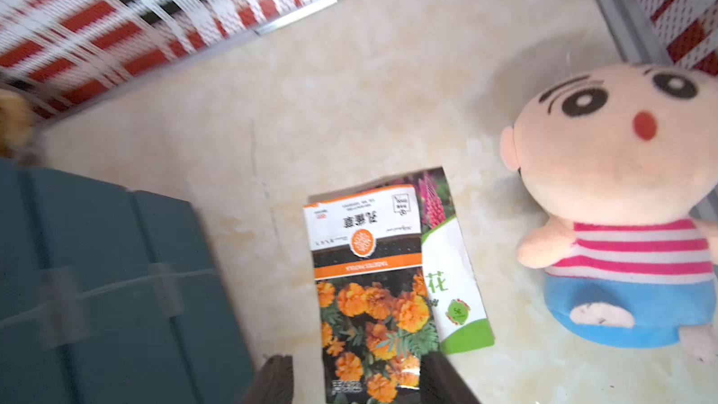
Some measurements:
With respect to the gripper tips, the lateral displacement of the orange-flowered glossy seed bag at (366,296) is 1.2 cm to the right.
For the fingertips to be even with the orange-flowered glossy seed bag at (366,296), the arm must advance 15.1 cm.
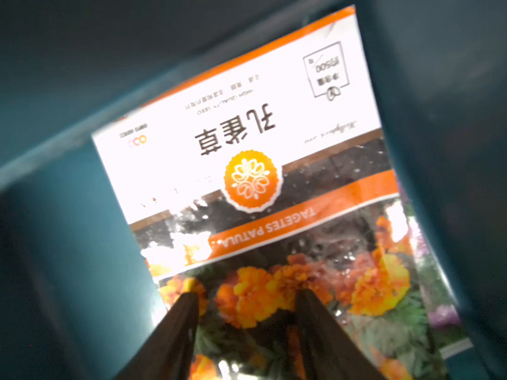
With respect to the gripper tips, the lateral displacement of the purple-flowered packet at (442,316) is 8.9 cm to the right.
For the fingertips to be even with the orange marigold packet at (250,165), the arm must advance 2.2 cm.
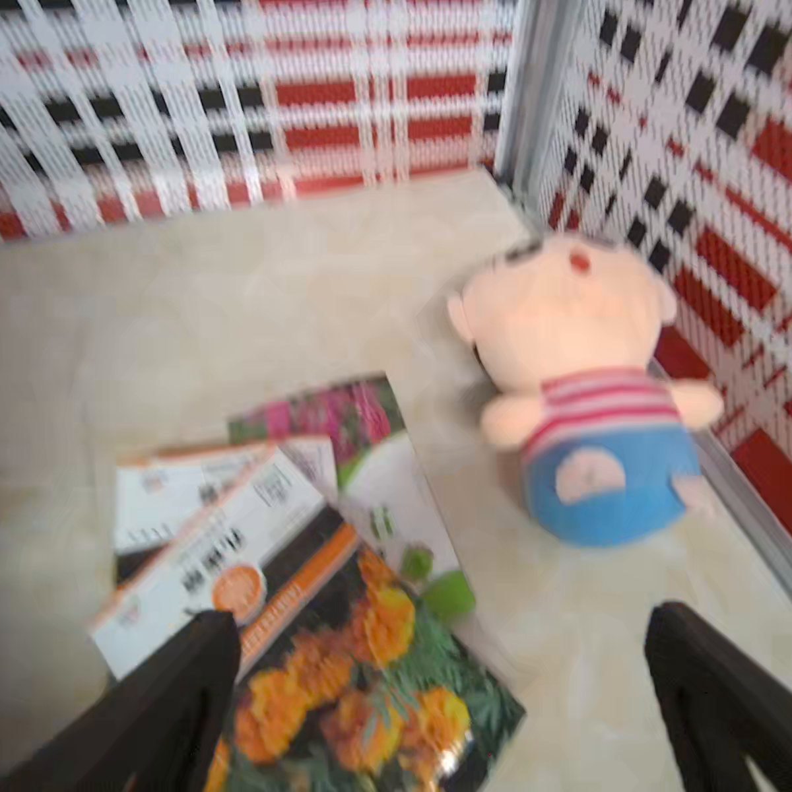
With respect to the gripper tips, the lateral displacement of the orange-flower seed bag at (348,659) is 4.2 cm to the left.
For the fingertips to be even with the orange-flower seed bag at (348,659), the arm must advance 7.1 cm.
